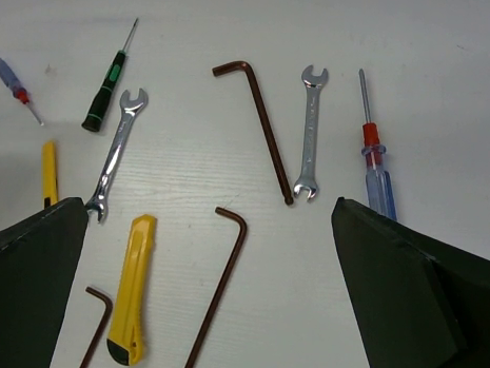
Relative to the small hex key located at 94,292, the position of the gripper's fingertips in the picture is higher.
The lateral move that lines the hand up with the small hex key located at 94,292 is 4 inches left.
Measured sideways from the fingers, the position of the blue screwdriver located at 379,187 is 6 inches right.
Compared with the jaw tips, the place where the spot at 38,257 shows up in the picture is lower.
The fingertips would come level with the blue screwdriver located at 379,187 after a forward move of 5 inches.
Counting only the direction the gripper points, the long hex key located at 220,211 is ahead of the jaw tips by 5 inches.
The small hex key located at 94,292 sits 15 inches from the camera.
